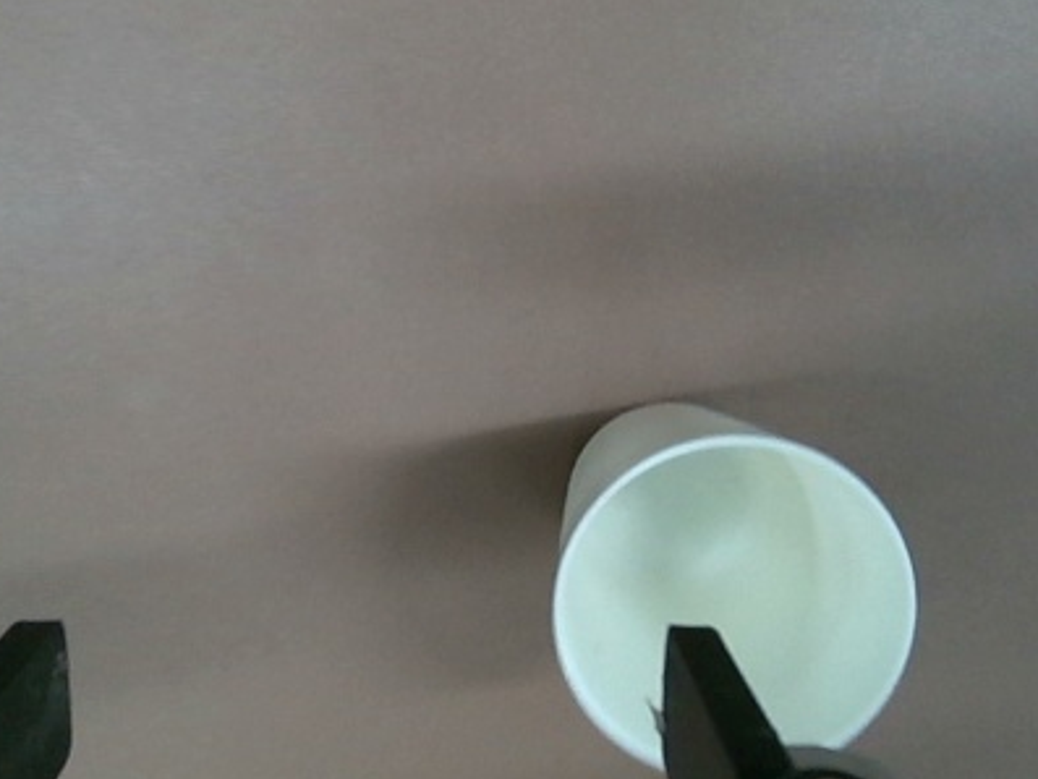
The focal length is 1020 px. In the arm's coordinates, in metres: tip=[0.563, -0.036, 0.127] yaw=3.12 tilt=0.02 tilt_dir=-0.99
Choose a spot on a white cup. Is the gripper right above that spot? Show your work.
White cup: at (702, 521)
Where the gripper would land: (400, 478)
Gap right in the picture ~ 0.089 m
Gap up in the picture ~ -0.014 m
Picture right, in the arm's axes = (cos(yaw), sin(yaw)) = (cos(3.12), sin(3.12)) = (-1.000, 0.022)
Picture up, in the arm's axes = (-sin(yaw), cos(yaw)) = (-0.022, -1.000)
Move = gap right * picture right + gap up * picture up = 0.089 * (-1.000, 0.022) + (-0.014) * (-0.022, -1.000) = (-0.089, 0.016) m
Goal = tip + move = (0.563, -0.036) + (-0.089, 0.016) = (0.474, -0.020) m
Distance to move = sqrt((-0.089)**2 + 0.016**2) = 0.090 m
Lined up (within 0.02 m)? 0.090 >= 0.02, so no
